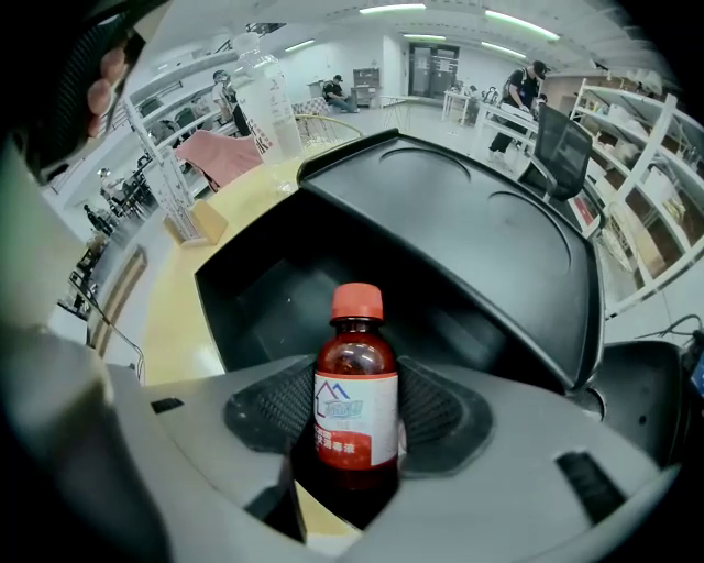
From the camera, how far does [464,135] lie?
2.29 metres

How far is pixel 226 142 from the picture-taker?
0.93 metres

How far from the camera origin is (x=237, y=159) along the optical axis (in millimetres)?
1116

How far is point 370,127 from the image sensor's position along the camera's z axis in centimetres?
257.8

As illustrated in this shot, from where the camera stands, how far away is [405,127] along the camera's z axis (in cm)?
236.7
